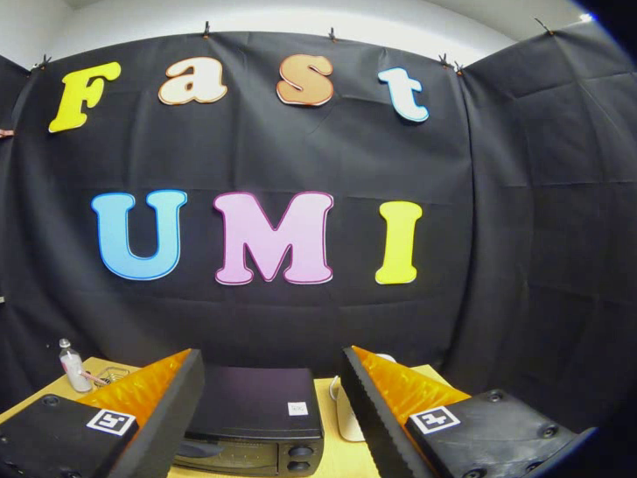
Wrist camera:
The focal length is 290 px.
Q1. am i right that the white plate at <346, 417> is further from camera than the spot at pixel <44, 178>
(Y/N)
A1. N

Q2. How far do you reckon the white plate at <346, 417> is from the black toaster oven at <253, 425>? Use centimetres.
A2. Around 23.2 cm

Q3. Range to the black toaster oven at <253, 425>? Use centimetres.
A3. Around 31.8 cm

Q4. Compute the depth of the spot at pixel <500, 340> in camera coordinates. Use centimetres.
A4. Around 87.6 cm

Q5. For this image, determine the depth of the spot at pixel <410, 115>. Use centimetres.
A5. Around 94.1 cm

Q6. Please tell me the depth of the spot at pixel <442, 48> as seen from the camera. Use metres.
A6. Around 1.021 m

